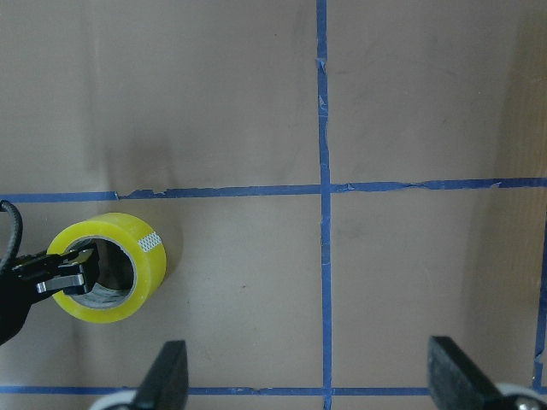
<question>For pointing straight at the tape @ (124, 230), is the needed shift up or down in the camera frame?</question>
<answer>Up</answer>
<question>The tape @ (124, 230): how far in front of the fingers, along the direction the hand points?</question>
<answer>Roughly 24.1 cm</answer>
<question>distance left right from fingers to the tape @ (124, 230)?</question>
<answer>Left 16.5 cm</answer>
